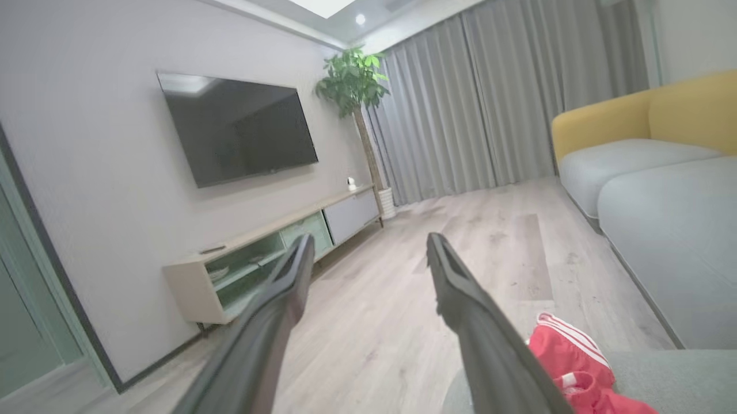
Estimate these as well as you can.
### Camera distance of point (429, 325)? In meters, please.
1.198 m

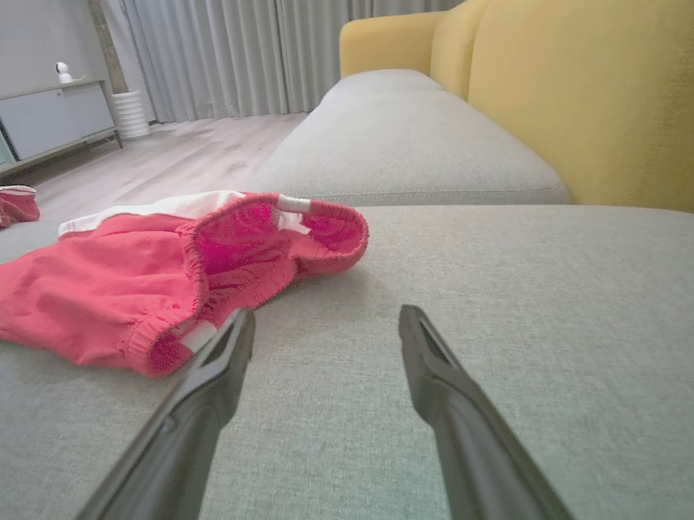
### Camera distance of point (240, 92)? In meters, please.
3.551 m

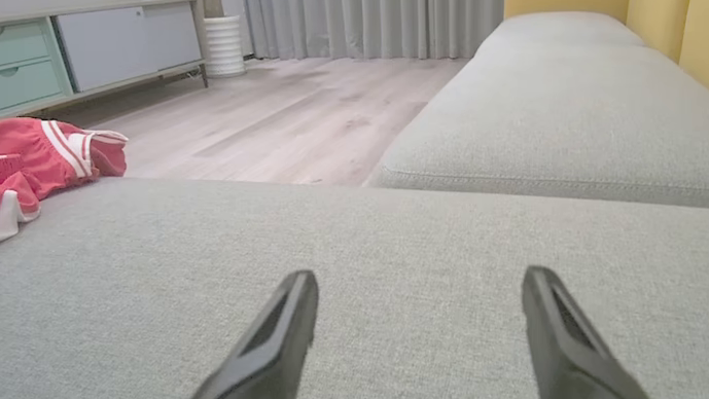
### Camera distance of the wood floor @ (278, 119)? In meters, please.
2.364 m

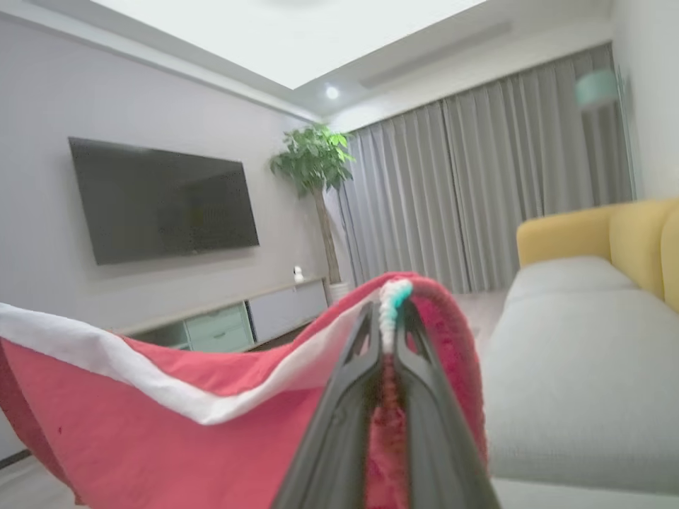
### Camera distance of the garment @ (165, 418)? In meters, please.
0.173 m

